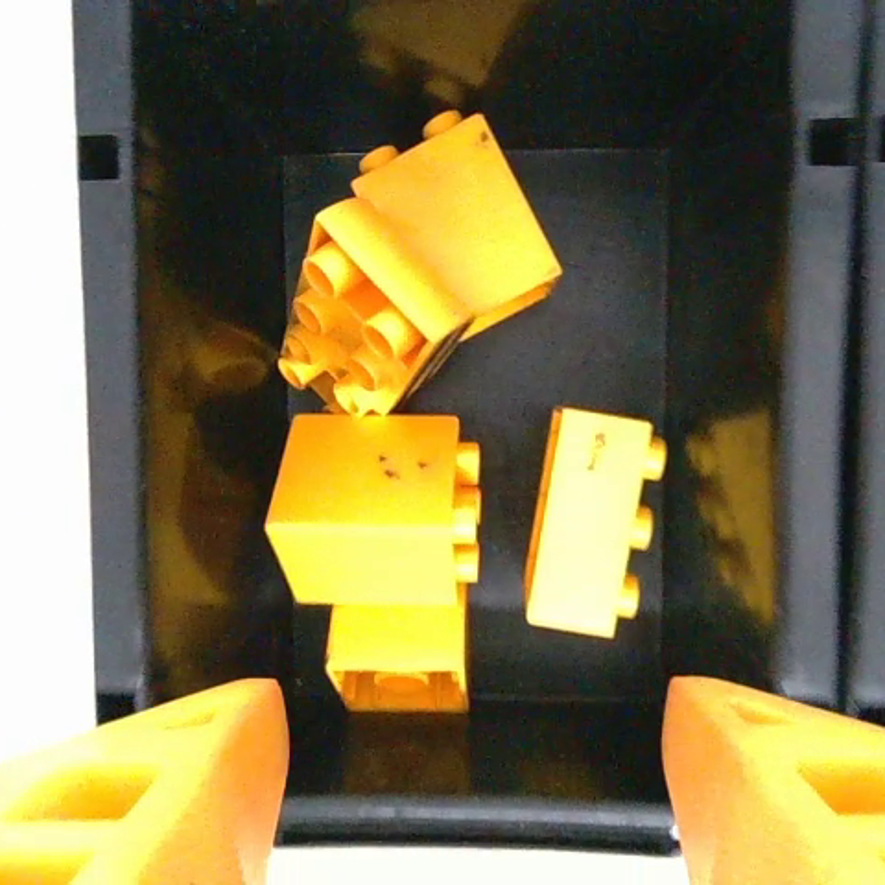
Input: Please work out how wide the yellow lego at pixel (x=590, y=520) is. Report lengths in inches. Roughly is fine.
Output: 1 in
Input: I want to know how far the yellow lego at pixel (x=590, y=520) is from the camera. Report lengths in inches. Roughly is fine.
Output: 6 in
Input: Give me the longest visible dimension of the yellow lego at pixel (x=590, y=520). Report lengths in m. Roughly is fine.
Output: 0.05 m
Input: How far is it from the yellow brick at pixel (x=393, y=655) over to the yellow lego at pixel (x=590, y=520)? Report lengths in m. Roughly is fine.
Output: 0.05 m
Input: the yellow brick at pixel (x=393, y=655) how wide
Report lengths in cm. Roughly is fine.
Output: 3 cm
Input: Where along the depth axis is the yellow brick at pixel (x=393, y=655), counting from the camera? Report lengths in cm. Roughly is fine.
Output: 17 cm
